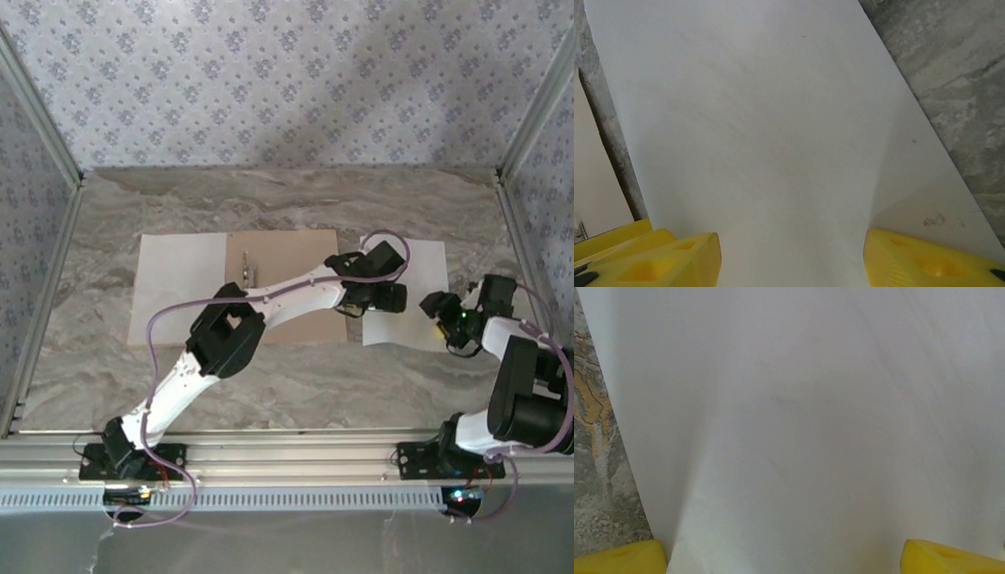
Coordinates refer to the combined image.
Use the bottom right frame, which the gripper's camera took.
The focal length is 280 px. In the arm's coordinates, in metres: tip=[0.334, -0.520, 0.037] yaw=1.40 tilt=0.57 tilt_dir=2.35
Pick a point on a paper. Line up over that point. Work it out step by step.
Paper: pixel (796, 420)
Spot straight below the gripper: (770, 543)
Error right in the image: about 0.009 m
Error up in the image: about 0.046 m
Image right, in the arm's axes = (cos(yaw), sin(yaw)) = (cos(1.40), sin(1.40)) = (0.170, 0.985)
Image up, in the arm's axes = (-sin(yaw), cos(yaw)) = (-0.985, 0.170)
Move = error right * image right + error up * image up = 0.009 * (0.170, 0.985) + 0.046 * (-0.985, 0.170) = (-0.044, 0.017) m
New position = tip + move = (0.334, -0.520) + (-0.044, 0.017) = (0.290, -0.503) m
Distance to move = sqrt((-0.044)^2 + 0.017^2) = 0.047 m
Already lined up (within 0.02 m)? 0.047 >= 0.02, so no
